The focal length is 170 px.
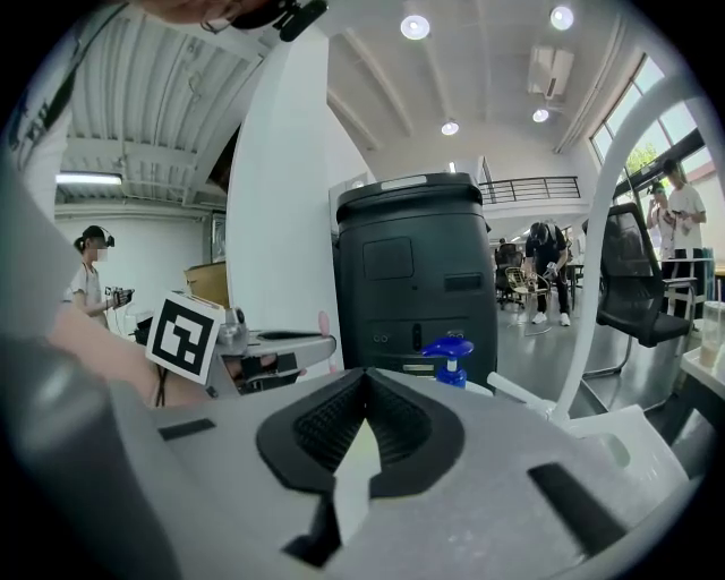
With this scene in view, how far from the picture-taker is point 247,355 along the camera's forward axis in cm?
13.6

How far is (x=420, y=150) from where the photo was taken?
4235 mm

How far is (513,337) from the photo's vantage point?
1.732 metres

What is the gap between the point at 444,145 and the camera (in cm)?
397.7

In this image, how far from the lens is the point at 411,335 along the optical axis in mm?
505

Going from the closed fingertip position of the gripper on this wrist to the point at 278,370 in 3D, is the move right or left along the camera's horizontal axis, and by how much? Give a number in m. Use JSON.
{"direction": "left", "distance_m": 0.079}

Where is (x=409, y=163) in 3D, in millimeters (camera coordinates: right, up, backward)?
(1387, 3761, -4468)

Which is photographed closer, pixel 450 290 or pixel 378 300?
pixel 450 290

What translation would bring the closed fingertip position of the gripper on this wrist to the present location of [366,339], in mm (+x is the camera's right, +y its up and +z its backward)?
(15, -122, -450)

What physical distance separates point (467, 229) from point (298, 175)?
0.519 m

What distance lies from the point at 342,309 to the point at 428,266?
0.320 meters

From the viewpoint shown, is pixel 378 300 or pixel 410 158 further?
pixel 410 158

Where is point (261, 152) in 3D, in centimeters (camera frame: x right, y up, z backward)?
(-25.1, 32.9, -31.5)

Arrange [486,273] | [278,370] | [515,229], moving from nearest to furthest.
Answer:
1. [278,370]
2. [486,273]
3. [515,229]

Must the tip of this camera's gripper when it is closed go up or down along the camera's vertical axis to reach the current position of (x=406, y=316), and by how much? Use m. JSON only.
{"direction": "down", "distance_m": 0.038}

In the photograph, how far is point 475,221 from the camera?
457 millimetres

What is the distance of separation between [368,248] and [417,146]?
5786 millimetres

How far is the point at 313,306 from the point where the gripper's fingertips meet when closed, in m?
0.380

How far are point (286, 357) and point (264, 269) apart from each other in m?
0.261

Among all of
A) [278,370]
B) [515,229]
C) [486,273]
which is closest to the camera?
[278,370]

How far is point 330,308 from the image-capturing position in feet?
1.695

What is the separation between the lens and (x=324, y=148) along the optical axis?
50.7cm

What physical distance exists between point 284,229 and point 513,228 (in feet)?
19.130

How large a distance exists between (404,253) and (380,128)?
569.0cm

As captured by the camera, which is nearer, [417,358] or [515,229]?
[417,358]

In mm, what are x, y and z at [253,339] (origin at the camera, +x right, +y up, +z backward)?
(-125, -59, -170)

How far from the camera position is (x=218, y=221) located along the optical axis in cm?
157.7
